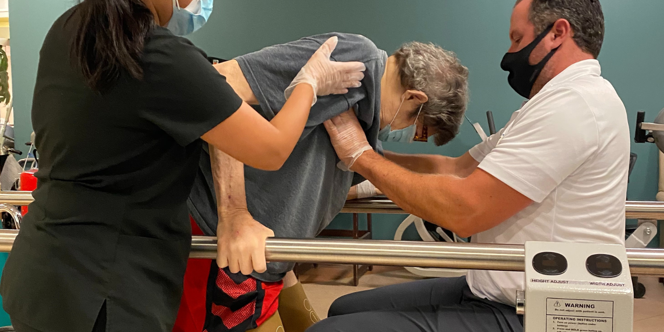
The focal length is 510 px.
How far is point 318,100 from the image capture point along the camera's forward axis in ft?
4.24

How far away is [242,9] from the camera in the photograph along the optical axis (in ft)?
15.4

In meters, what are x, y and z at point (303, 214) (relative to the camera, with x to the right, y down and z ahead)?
(-0.08, 0.13, 1.37)

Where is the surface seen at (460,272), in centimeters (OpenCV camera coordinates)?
(101, 84, 400)

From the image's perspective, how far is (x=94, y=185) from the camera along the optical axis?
89 centimetres

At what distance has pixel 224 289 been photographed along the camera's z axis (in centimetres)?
130

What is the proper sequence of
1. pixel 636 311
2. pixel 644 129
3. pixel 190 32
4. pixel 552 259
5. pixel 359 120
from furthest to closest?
pixel 636 311, pixel 644 129, pixel 359 120, pixel 190 32, pixel 552 259

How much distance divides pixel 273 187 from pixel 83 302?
1.89ft

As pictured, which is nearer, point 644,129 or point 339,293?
point 644,129

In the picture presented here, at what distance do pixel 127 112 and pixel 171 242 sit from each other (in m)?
0.26

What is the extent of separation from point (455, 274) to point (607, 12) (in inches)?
95.4

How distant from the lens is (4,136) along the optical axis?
3.83 meters

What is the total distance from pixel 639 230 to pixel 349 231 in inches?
85.9

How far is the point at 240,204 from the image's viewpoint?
1.18 m

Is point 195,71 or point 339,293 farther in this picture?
point 339,293

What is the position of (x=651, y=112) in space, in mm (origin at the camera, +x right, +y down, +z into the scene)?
(2565, -432, 4077)

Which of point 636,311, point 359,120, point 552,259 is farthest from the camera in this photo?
point 636,311

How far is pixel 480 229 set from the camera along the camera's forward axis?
4.13 ft

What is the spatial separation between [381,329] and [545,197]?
508 mm

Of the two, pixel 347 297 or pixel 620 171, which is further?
pixel 347 297

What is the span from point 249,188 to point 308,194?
6.3 inches

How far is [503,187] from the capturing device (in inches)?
47.1

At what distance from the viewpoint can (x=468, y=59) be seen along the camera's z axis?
4302 millimetres
